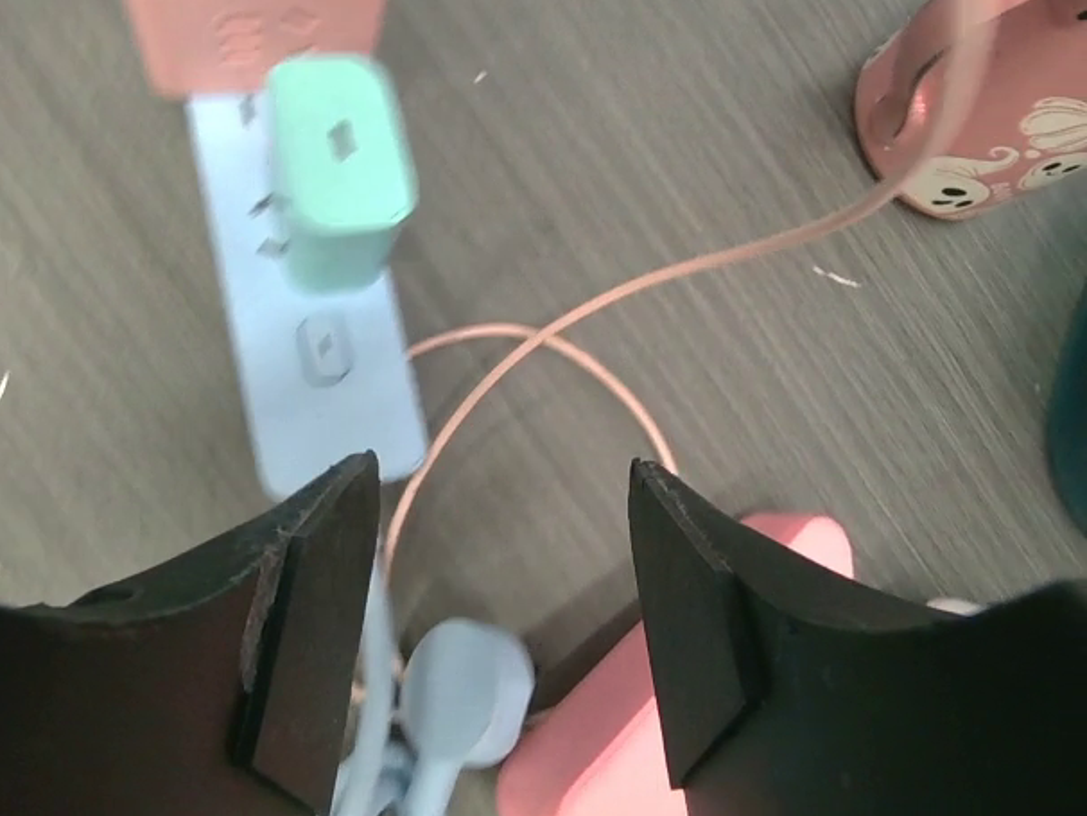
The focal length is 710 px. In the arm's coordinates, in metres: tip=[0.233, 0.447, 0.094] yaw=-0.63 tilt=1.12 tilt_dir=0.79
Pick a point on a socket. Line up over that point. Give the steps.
Socket: pixel (327, 384)
Going straight down, the gripper lands at: (436, 503)
Error right in the image ≈ -0.036 m
Error up in the image ≈ 0.027 m
Image right, in the arm's axes = (cos(yaw), sin(yaw)) = (cos(-0.63), sin(-0.63)) = (0.808, -0.589)
Image up, in the arm's axes = (-sin(yaw), cos(yaw)) = (0.589, 0.808)
Move = error right × image right + error up × image up = -0.036 × (0.808, -0.589) + 0.027 × (0.589, 0.808) = (-0.013, 0.043) m
New position = tip + move = (0.233, 0.447) + (-0.013, 0.043) = (0.220, 0.490) m
Length of the move = √((-0.013)² + 0.043²) = 0.045 m
Lined up already (within 0.02 m)? 0.045 ≥ 0.02, so no
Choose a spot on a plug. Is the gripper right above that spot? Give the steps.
Plug: pixel (467, 685)
Going straight down, the gripper lands at: (436, 503)
Error right in the image ≈ 0.004 m
Error up in the image ≈ -0.050 m
Image right, in the arm's axes = (cos(yaw), sin(yaw)) = (cos(-0.63), sin(-0.63)) = (0.808, -0.589)
Image up, in the arm's axes = (-sin(yaw), cos(yaw)) = (0.589, 0.808)
Move = error right × image right + error up × image up = 0.004 × (0.808, -0.589) + (-0.050) × (0.589, 0.808) = (-0.026, -0.043) m
New position = tip + move = (0.233, 0.447) + (-0.026, -0.043) = (0.207, 0.404) m
Length of the move = √((-0.026)² + (-0.043)²) = 0.050 m
Lined up (within 0.02 m)? 0.050 ≥ 0.02, so no
